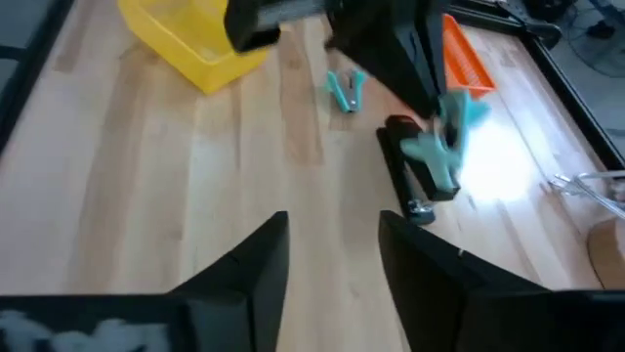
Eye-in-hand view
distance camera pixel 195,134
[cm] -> 31.0
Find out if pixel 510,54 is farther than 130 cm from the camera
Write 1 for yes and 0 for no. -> 0
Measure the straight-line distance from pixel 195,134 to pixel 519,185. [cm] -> 39.1
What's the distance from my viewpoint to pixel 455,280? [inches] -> 2.5
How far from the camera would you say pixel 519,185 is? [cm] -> 39.9
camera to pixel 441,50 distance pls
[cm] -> 17.8
